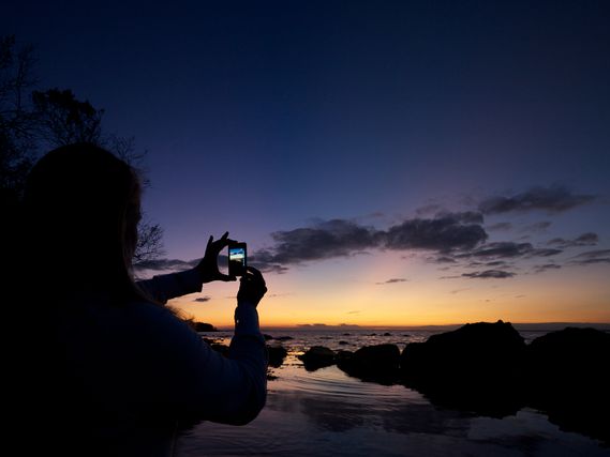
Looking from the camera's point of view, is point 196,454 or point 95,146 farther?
point 196,454

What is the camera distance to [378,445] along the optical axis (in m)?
6.24

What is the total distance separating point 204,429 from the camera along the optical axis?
7080mm

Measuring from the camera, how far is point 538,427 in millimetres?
7422

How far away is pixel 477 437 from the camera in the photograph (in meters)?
6.76

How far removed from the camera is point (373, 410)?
8.97 m

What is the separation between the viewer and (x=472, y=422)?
25.6 ft

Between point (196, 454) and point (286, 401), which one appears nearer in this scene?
point (196, 454)

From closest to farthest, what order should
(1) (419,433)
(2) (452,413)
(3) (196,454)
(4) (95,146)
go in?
(4) (95,146) < (3) (196,454) < (1) (419,433) < (2) (452,413)

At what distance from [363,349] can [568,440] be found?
12.9 meters

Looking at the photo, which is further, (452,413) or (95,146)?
(452,413)

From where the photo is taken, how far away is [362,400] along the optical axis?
33.5 ft

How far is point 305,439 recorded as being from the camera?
657 centimetres

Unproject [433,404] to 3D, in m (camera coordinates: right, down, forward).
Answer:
(3.65, 4.99, 9.80)

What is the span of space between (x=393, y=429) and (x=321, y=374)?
9.19 meters

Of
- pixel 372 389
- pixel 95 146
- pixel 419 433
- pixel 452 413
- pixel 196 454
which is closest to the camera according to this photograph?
pixel 95 146

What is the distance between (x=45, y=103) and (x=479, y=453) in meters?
18.6

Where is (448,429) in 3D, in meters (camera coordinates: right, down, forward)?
(3.04, 4.26, 7.28)

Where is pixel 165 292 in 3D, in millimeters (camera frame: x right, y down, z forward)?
(-983, 458, 2517)

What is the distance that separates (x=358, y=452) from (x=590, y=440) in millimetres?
4610

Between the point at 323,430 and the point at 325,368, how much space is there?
11784 millimetres

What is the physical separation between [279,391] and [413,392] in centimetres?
450

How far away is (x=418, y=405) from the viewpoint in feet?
31.6
